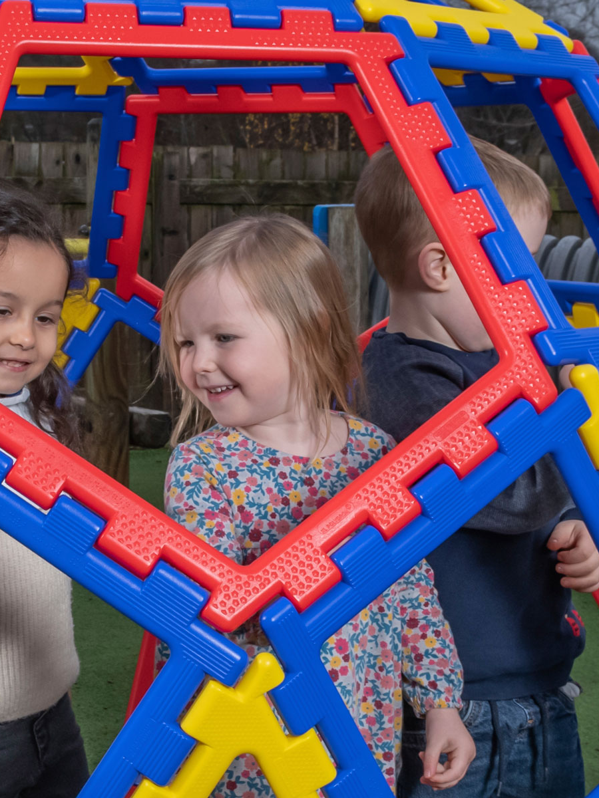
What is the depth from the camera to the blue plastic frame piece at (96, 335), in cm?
152.3
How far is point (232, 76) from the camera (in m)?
1.292
